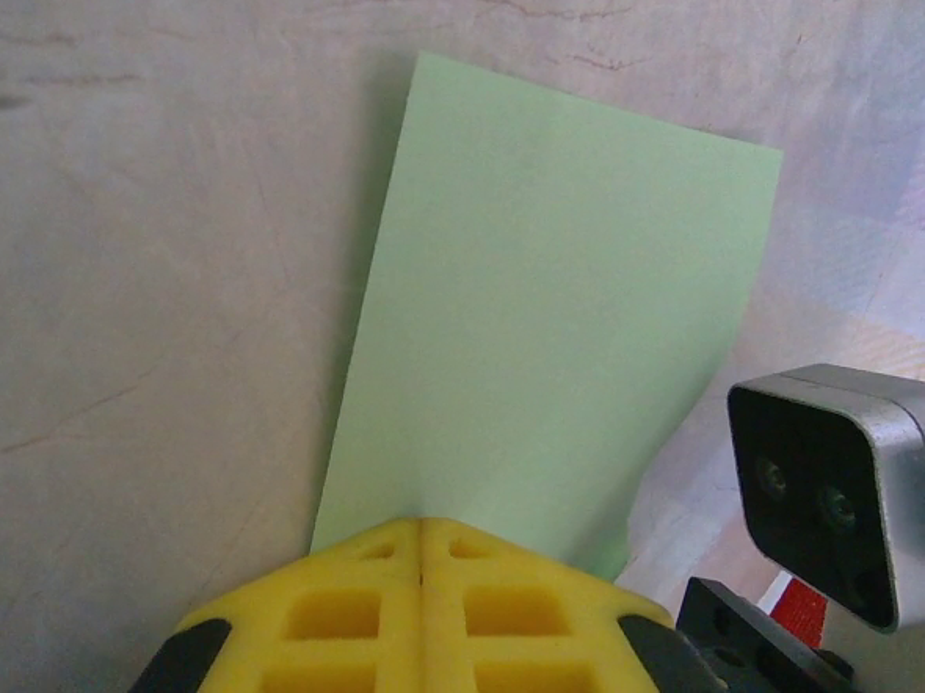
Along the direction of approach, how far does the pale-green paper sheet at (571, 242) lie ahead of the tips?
0.017 m
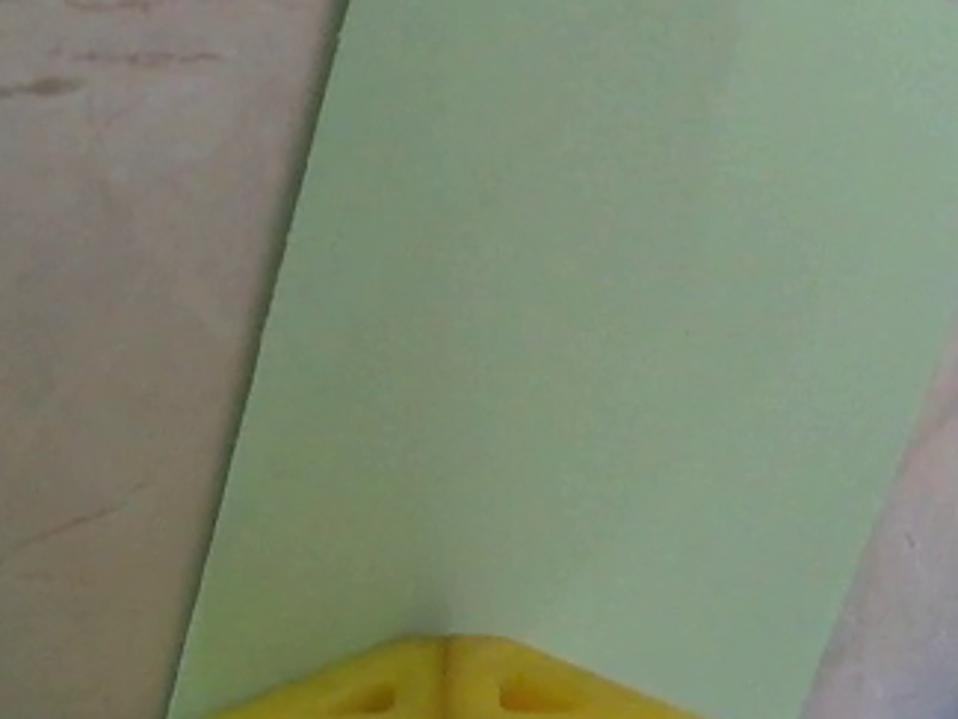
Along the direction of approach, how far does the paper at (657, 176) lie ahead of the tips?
0.017 m
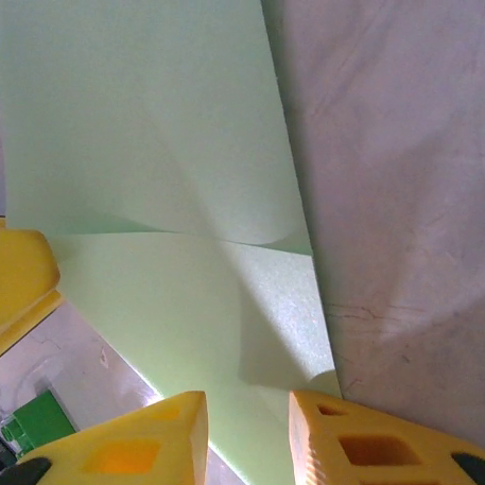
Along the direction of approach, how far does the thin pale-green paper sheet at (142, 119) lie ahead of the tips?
0.024 m
